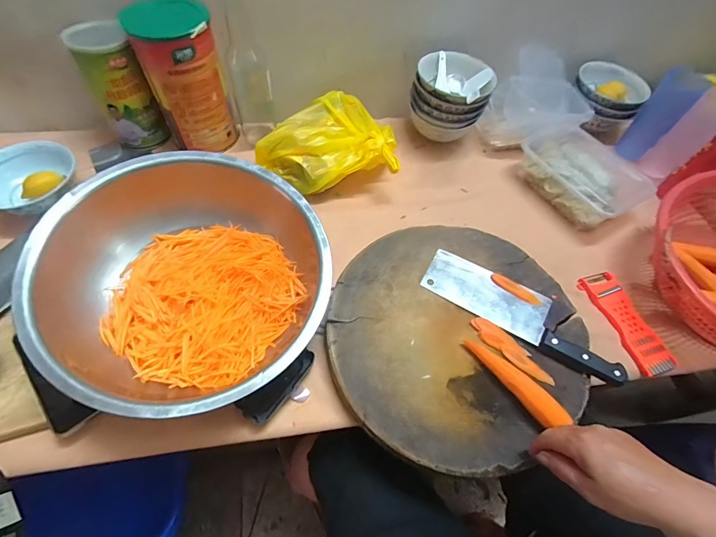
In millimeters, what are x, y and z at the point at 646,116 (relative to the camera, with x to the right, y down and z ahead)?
(642, -337, 814)

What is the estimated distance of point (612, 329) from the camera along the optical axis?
0.581 metres

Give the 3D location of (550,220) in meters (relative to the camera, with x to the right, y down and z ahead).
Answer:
(0.367, -0.091, 0.698)

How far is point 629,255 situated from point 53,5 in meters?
1.082

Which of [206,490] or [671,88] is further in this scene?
[206,490]

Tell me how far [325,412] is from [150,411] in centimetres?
20.9

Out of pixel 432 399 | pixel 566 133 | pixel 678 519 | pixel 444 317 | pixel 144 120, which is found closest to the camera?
pixel 678 519

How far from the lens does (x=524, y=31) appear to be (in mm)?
1322

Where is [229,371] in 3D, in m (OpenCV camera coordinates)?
(-0.165, 0.132, 0.471)

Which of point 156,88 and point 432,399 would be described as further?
point 156,88

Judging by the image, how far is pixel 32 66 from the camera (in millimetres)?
645

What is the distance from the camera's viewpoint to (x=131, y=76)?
0.613 metres

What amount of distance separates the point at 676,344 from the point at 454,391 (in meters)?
0.387

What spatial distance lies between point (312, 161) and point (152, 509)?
706 millimetres

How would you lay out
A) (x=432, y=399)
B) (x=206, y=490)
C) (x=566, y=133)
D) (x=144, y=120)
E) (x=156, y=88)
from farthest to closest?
(x=206, y=490), (x=566, y=133), (x=144, y=120), (x=156, y=88), (x=432, y=399)

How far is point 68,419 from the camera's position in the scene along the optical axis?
43.6 cm

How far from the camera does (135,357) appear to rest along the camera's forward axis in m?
0.469

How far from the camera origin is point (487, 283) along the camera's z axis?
0.559m

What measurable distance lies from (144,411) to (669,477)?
0.497 metres

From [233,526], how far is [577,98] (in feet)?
4.379

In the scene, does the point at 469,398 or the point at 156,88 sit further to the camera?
the point at 156,88

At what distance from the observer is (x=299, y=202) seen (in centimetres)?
52.9

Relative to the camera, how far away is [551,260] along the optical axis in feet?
2.318
